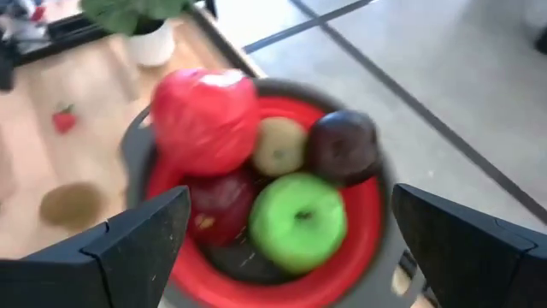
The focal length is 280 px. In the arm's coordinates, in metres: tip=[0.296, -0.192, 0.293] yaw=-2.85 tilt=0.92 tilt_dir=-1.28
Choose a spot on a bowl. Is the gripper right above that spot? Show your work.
Bowl: at (363, 223)
Going straight down, the gripper lands at: (287, 256)
Gap right in the image: about 0.061 m
Gap up in the image: about 0.027 m
Image right, in the arm's axes = (cos(yaw), sin(yaw)) = (cos(-2.85), sin(-2.85)) = (-0.958, -0.287)
Image up, in the arm's axes = (-sin(yaw), cos(yaw)) = (0.287, -0.958)
Move = gap right * image right + gap up * image up = 0.061 * (-0.958, -0.287) + 0.027 * (0.287, -0.958) = (-0.051, -0.043) m
New position = tip + move = (0.296, -0.192) + (-0.051, -0.043) = (0.245, -0.235) m
Length of the move = sqrt((-0.051)^2 + (-0.043)^2) = 0.067 m
Lined up (within 0.02 m)? 0.067 >= 0.02, so no
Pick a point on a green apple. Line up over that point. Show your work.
Green apple: at (297, 216)
Going straight down, the gripper lands at: (287, 256)
Gap right in the image: about 0.008 m
Gap up in the image: about 0.027 m
Image right, in the arm's axes = (cos(yaw), sin(yaw)) = (cos(-2.85), sin(-2.85)) = (-0.958, -0.287)
Image up, in the arm's axes = (-sin(yaw), cos(yaw)) = (0.287, -0.958)
Move = gap right * image right + gap up * image up = 0.008 * (-0.958, -0.287) + 0.027 * (0.287, -0.958) = (0.000, -0.028) m
New position = tip + move = (0.296, -0.192) + (0.000, -0.028) = (0.296, -0.220) m
Length of the move = sqrt(0.000^2 + (-0.028)^2) = 0.028 m
Already lined up (within 0.02 m)? 0.028 >= 0.02, so no
